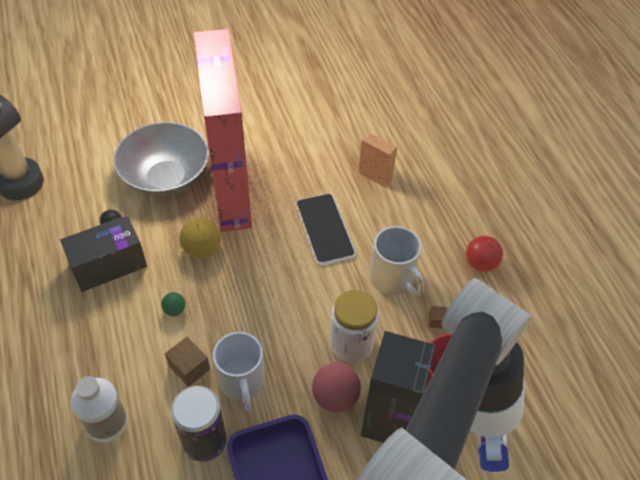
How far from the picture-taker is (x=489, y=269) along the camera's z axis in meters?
1.235

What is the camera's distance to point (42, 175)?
135.7 centimetres

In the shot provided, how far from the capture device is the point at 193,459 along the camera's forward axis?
3.447 feet

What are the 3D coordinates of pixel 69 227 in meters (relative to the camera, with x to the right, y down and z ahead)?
(-0.451, -0.023, 1.303)

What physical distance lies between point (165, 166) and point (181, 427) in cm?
59.1

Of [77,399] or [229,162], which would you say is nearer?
[77,399]

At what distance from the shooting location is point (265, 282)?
1242mm

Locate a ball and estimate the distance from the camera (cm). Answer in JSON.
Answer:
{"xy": [173, 304], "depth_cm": 117.0}

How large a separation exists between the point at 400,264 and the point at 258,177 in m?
0.370

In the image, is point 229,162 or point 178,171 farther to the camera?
point 178,171

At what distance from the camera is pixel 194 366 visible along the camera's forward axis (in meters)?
1.099

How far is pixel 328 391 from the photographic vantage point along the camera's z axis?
3.459 ft

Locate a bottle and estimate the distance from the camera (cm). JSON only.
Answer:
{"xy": [99, 409], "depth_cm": 99.8}

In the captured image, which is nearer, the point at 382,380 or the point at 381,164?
the point at 382,380

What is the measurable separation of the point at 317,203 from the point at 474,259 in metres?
0.305

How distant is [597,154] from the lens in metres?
1.439

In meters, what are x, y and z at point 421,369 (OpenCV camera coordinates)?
(0.131, 0.167, 0.935)

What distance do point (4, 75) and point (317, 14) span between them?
70.4cm

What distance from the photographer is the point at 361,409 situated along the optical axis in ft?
3.636
